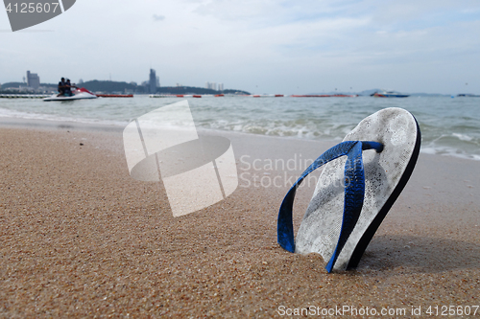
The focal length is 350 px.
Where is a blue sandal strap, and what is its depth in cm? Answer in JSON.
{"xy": [349, 193], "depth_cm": 35.3}
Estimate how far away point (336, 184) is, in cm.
43.9
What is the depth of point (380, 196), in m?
0.375
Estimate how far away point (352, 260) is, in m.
0.382
